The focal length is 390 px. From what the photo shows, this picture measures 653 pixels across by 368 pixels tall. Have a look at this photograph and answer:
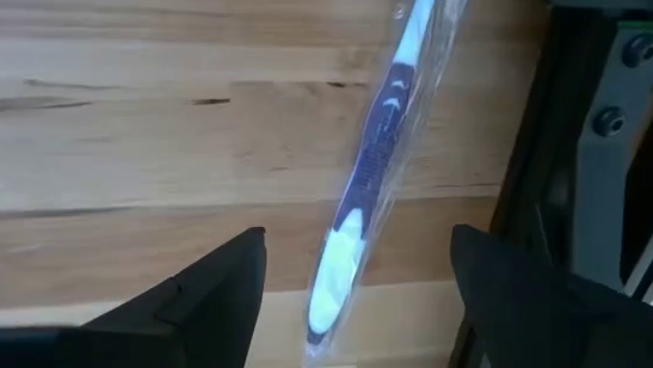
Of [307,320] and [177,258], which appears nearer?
[177,258]

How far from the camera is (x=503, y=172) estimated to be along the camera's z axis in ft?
0.483

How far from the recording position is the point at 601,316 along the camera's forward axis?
0.193ft

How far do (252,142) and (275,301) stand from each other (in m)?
0.074

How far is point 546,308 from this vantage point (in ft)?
0.223

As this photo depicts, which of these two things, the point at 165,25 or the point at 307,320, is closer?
the point at 165,25

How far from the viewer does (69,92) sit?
11.1 cm

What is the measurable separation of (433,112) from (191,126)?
0.263ft

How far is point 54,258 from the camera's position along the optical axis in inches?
5.47

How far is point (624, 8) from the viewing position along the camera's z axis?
95mm

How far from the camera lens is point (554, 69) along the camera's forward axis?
0.118 m

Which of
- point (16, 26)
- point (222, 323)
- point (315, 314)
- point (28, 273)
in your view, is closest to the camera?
point (222, 323)

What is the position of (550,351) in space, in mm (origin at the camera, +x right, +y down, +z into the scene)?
(39, 29, 67)

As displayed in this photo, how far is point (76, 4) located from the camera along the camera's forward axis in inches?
3.95

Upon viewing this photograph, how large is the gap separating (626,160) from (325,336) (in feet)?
0.447

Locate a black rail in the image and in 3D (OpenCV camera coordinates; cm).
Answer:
(608, 138), at (8.2, -1.3, 11.0)

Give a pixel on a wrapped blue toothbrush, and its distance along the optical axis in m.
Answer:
(375,154), 0.136 m

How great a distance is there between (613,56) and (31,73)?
160mm

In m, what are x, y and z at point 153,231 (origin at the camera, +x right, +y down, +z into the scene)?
(-0.062, 0.017, 0.139)
